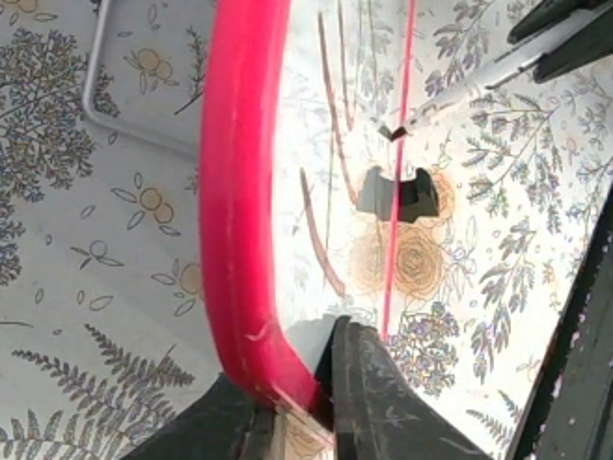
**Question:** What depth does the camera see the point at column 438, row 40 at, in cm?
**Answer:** About 46.1 cm.

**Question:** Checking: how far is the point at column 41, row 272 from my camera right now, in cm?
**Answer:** 29.5 cm.

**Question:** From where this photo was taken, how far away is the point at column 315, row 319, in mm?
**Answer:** 124 mm or so.

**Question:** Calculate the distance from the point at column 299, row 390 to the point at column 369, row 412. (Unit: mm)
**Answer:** Around 14 mm.

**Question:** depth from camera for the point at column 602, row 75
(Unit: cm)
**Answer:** I'd estimate 55.9 cm.

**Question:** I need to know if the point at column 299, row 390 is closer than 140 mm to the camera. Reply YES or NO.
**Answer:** YES

